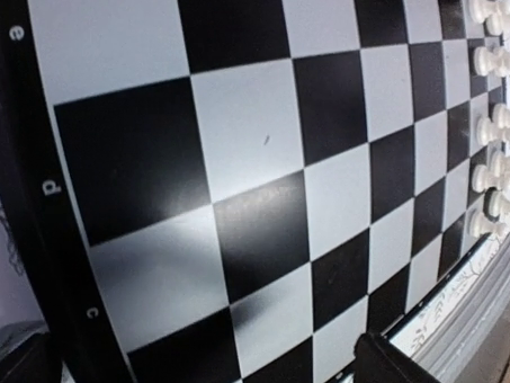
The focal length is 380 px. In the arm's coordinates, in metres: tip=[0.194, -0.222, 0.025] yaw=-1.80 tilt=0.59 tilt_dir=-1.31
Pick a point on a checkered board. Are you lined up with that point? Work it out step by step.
Checkered board: pixel (266, 96)
Going straight down, the gripper lands at: (194, 346)
Error right in the picture: about 0.022 m
Error up in the picture: about 0.068 m
Picture right, in the arm's axes = (cos(yaw), sin(yaw)) = (cos(-1.80), sin(-1.80)) = (-0.227, -0.974)
Picture up, in the arm's axes = (-sin(yaw), cos(yaw)) = (0.974, -0.227)
Move = error right * picture right + error up * picture up = 0.022 * (-0.227, -0.974) + 0.068 * (0.974, -0.227) = (0.061, -0.037) m
Target = tip + move = (0.194, -0.222) + (0.061, -0.037) = (0.255, -0.259) m
Length of the move = sqrt(0.061^2 + (-0.037)^2) = 0.071 m
Lined up (within 0.02 m)? 0.071 >= 0.02, so no
